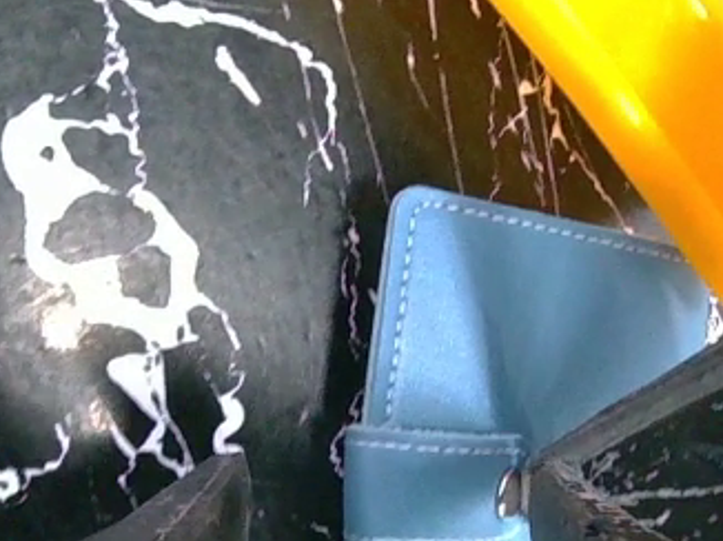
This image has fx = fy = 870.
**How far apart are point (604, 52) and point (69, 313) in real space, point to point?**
approx. 3.8 inches

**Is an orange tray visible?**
yes

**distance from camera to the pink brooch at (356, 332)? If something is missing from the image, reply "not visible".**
not visible

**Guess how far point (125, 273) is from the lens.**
approx. 5.7 inches

